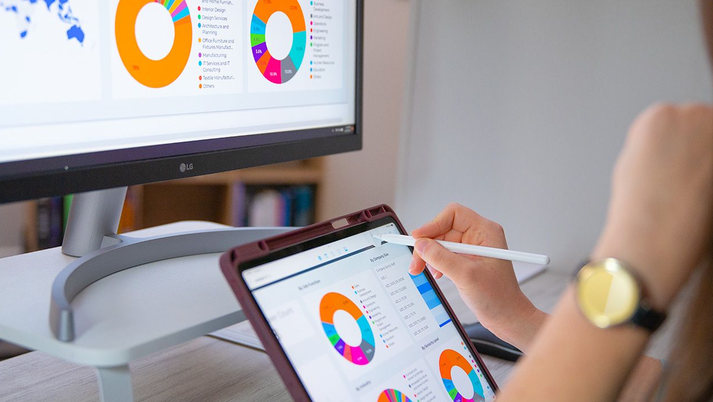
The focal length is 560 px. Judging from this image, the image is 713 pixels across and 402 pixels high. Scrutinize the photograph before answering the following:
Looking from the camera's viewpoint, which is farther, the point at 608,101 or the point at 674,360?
the point at 608,101

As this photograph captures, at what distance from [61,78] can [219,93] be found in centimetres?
15

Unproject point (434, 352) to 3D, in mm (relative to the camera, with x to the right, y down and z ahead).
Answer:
(70, 136, 506)

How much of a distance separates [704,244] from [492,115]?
808 mm

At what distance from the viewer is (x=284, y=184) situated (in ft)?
7.29

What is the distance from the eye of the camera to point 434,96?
117 cm

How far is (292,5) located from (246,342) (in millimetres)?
406

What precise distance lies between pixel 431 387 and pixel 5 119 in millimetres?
391

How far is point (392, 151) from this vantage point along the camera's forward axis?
96.7 inches

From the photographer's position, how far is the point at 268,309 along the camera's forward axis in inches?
16.5

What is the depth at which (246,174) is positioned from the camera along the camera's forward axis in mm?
2119

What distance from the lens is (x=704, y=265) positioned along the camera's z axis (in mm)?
329

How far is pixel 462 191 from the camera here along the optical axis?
3.81 ft

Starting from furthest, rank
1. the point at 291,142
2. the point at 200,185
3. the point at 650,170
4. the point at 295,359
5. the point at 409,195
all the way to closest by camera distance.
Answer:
the point at 200,185 → the point at 409,195 → the point at 291,142 → the point at 295,359 → the point at 650,170

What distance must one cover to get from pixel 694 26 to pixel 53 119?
92 centimetres

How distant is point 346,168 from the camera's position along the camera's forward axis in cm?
235

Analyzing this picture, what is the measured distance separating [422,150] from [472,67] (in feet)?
0.66

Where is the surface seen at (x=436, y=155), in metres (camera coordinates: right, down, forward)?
(0.17, -0.10, 1.18)

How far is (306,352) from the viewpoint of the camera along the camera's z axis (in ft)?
1.38

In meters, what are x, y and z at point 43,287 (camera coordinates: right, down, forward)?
(-0.28, 0.08, 0.51)

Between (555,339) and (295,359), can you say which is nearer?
(555,339)

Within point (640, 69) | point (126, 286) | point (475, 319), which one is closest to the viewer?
point (126, 286)

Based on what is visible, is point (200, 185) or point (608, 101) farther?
point (200, 185)
